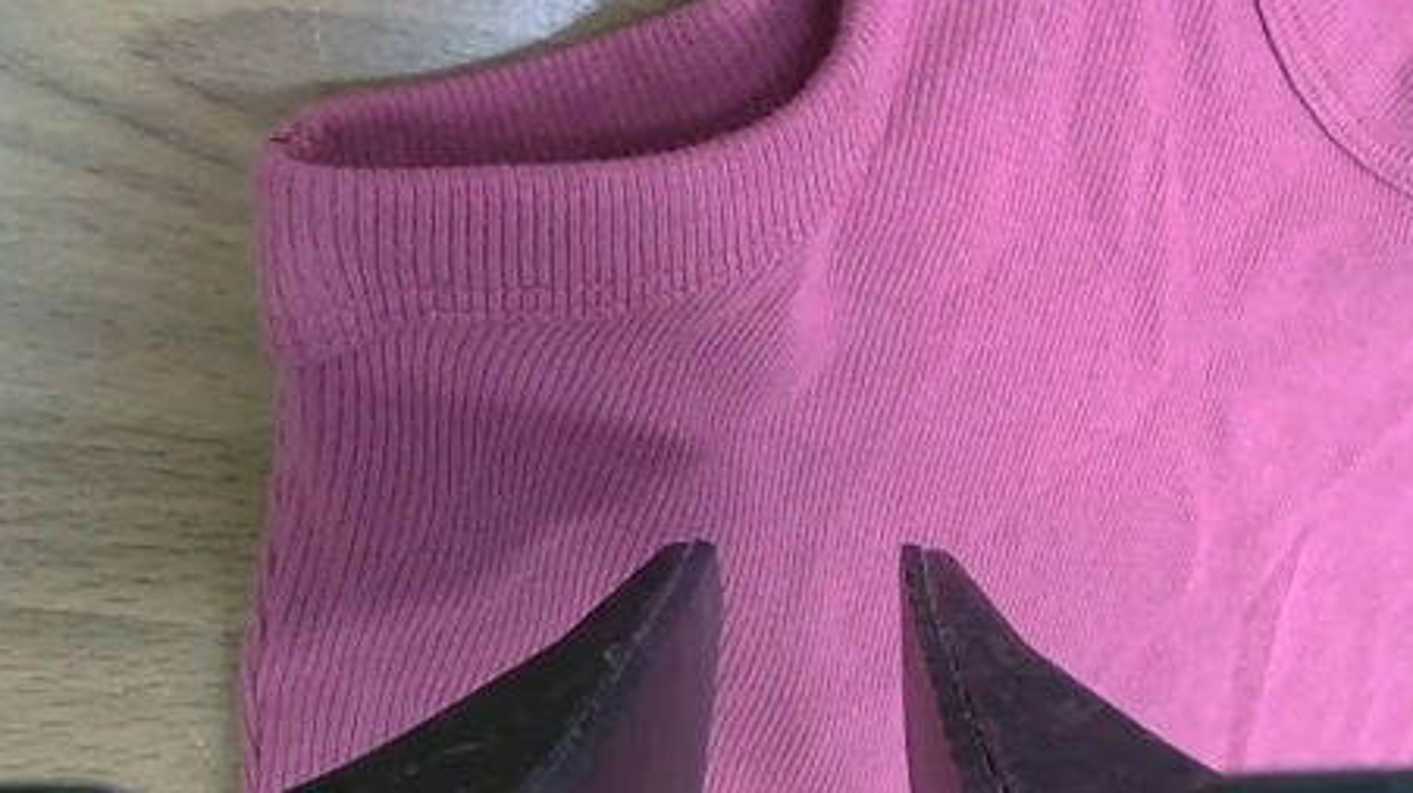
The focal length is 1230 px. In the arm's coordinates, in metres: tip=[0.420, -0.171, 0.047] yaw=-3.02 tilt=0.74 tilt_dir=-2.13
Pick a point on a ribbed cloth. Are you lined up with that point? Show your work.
Ribbed cloth: at (1094, 233)
Where the gripper would land if lowered straight down: (704, 489)
Offset right in the image: about 0.066 m
Offset up in the image: about 0.031 m
Image right, in the arm's axes = (cos(yaw), sin(yaw)) = (cos(-3.02), sin(-3.02)) = (-0.993, -0.121)
Image up, in the arm's axes = (-sin(yaw), cos(yaw)) = (0.121, -0.993)
Move = offset right * image right + offset up * image up = 0.066 * (-0.993, -0.121) + 0.031 * (0.121, -0.993) = (-0.062, -0.039) m
Target = tip + move = (0.420, -0.171) + (-0.062, -0.039) = (0.358, -0.210) m
Length of the move = sqrt((-0.062)^2 + (-0.039)^2) = 0.073 m
Lined up (within 0.02 m)? 0.073 >= 0.02, so no
